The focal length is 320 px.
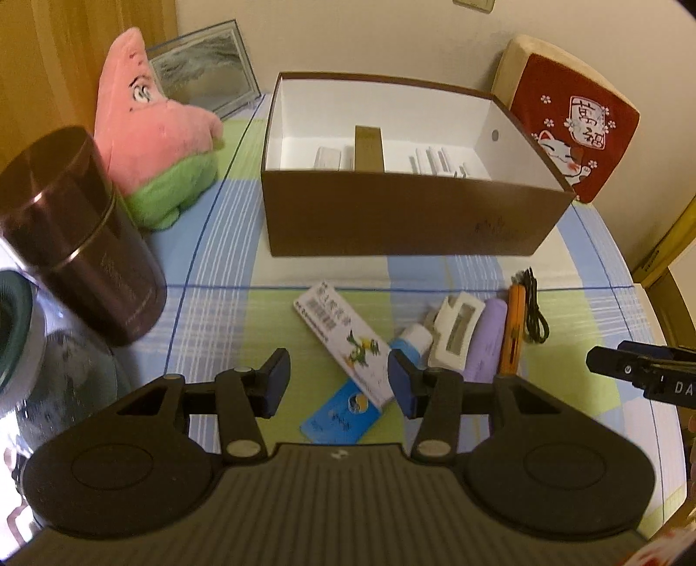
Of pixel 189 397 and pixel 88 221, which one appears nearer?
pixel 189 397

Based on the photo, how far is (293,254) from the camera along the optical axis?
13.56 inches

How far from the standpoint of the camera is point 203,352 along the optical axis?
0.916 feet

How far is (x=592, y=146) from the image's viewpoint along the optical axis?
0.382 metres

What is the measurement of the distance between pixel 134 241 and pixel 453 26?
0.639 meters

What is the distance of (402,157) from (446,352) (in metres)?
0.318

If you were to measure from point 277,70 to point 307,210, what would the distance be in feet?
1.419

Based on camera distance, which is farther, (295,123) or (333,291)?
(295,123)

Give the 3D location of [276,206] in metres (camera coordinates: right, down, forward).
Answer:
(-0.057, -0.064, 0.283)

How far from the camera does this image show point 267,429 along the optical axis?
245mm

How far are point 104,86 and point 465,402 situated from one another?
1.407ft

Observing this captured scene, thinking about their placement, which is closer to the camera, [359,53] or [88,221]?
[88,221]

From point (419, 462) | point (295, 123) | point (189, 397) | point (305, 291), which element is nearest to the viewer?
point (419, 462)

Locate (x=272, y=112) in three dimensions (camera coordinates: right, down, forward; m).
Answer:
(-0.074, -0.182, 0.321)

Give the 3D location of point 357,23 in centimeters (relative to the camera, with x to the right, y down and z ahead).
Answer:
(3.5, -46.7, 46.2)

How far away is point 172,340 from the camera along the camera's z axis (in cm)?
28.2

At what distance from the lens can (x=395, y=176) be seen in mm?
262

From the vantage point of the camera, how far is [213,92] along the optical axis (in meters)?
0.456

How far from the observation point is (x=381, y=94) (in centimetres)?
42.2

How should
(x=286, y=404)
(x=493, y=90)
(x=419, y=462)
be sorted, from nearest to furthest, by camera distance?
(x=419, y=462) → (x=286, y=404) → (x=493, y=90)

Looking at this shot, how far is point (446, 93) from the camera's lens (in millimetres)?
419

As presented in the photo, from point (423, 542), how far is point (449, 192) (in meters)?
0.284

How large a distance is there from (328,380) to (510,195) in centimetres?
25.1
